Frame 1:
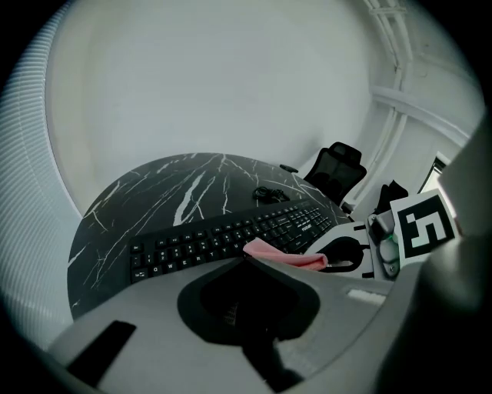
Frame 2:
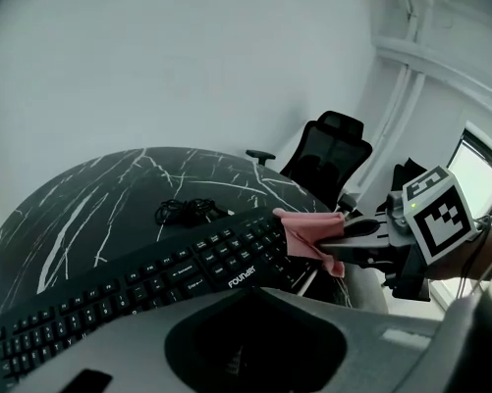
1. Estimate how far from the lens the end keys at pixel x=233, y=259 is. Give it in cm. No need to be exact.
16
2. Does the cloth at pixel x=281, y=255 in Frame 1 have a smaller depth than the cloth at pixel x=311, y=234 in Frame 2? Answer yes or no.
yes
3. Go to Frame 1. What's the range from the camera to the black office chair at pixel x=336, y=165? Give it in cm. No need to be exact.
94
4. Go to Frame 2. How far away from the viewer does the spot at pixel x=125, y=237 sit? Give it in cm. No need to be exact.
17
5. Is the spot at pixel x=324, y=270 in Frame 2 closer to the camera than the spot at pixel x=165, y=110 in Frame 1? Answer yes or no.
yes
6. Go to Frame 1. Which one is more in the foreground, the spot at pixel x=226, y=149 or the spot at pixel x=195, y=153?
spot at pixel x=195, y=153
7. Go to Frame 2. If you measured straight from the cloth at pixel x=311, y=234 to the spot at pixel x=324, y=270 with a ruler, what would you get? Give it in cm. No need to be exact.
6
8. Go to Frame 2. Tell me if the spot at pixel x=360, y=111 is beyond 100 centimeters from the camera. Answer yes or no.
yes
